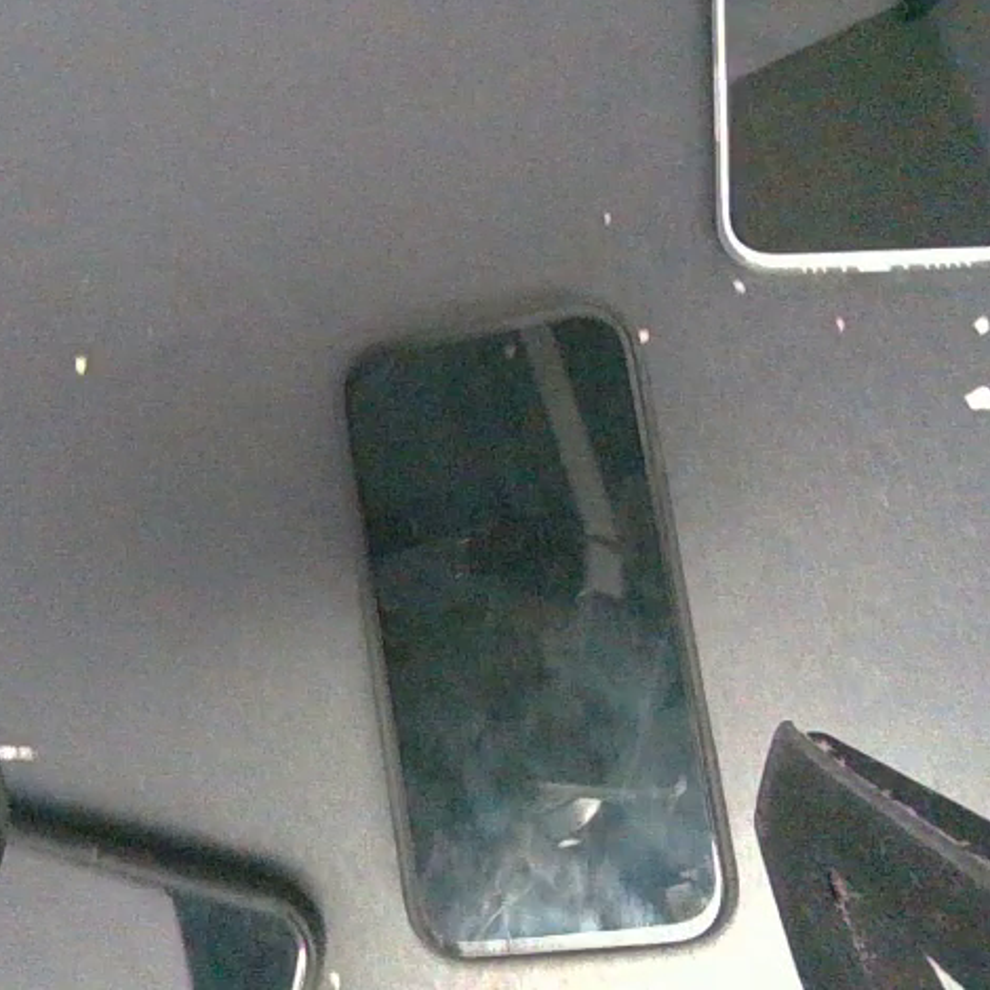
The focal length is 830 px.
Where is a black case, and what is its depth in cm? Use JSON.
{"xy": [533, 635], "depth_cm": 20.4}
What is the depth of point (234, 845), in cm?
21.2
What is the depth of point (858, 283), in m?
0.200
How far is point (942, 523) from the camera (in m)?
0.193
